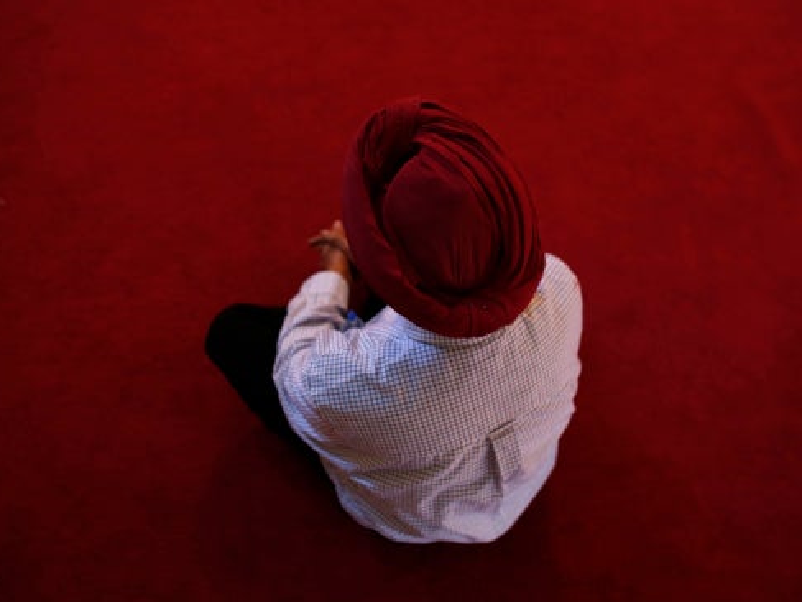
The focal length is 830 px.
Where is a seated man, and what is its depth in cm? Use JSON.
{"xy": [433, 342], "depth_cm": 111.2}
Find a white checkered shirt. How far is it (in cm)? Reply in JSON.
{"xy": [433, 407], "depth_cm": 114.3}
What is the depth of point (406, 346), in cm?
112.7
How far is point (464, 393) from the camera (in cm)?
114.7
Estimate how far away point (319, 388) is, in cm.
118.3
